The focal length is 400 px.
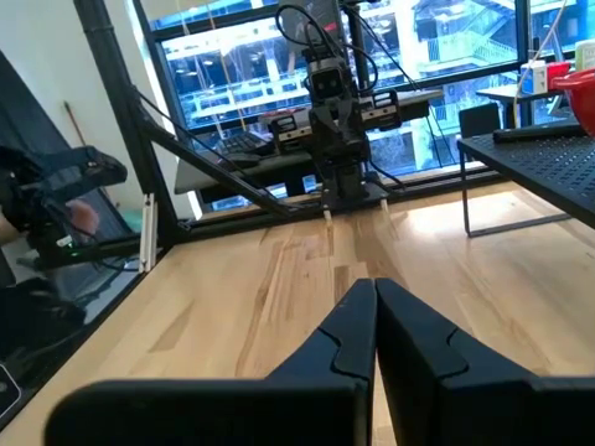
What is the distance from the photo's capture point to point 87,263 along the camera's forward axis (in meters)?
0.850

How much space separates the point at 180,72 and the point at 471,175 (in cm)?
336.5

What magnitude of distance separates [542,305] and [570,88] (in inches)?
8.44

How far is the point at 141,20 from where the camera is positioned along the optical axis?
3460 millimetres

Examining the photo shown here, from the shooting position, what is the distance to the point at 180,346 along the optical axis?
1.518ft

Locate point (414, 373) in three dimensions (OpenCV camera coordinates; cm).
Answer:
(2.0, 2.6, 6.7)

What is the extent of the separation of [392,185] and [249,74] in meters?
3.040

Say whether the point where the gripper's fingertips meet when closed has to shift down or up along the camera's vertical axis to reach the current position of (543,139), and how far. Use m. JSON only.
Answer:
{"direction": "up", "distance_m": 0.112}

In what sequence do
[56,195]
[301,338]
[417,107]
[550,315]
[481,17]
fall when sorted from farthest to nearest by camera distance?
1. [481,17]
2. [417,107]
3. [56,195]
4. [301,338]
5. [550,315]

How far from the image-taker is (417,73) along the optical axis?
339.1cm

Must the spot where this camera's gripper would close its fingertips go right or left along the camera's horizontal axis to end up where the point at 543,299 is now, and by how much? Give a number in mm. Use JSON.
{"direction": "right", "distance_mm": 223}

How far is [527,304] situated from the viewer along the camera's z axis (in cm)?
37.5

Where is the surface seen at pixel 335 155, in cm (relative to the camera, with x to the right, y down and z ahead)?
(7.2, -12.4, 73.7)

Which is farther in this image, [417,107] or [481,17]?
[481,17]

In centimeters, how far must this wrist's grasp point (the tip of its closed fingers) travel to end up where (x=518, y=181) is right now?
29.0

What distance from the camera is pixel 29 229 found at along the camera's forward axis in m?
0.816

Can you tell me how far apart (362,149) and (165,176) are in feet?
1.233

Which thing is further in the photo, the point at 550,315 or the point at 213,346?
the point at 213,346

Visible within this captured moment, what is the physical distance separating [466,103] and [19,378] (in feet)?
11.935

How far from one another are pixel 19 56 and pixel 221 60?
1412 millimetres

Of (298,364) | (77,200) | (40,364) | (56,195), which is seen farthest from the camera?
(77,200)

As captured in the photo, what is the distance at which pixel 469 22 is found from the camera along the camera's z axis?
10.426ft

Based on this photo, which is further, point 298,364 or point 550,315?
point 550,315

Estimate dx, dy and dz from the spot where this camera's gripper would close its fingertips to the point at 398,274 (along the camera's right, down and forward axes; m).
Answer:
(0.104, 0.045, 0.386)

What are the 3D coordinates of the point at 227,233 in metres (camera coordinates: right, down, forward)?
(-0.131, 0.020, 0.793)

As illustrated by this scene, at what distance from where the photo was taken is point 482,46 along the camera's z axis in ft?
10.547

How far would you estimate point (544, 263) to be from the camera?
43.5 cm
